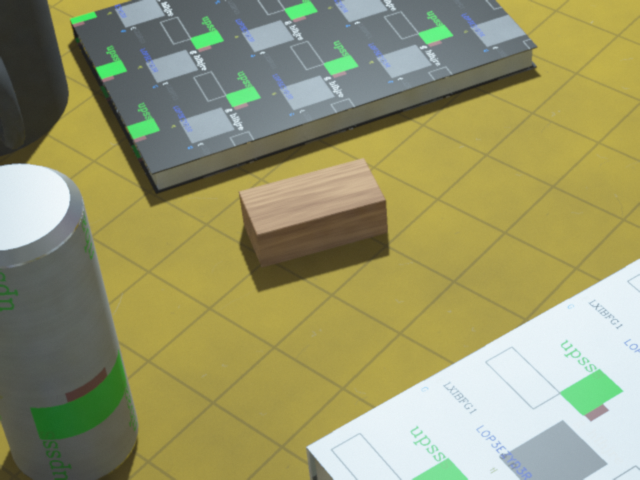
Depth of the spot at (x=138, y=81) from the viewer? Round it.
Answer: 79 cm
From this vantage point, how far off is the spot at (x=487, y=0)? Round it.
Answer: 82 cm
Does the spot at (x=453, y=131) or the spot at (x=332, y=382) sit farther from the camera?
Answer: the spot at (x=453, y=131)
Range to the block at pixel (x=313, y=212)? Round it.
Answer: 70 cm
